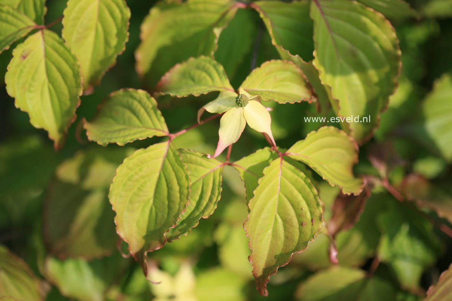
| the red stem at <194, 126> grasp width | 2 millimeters |
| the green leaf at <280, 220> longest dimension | 75 millimeters |
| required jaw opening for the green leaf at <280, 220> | 41 millimeters |
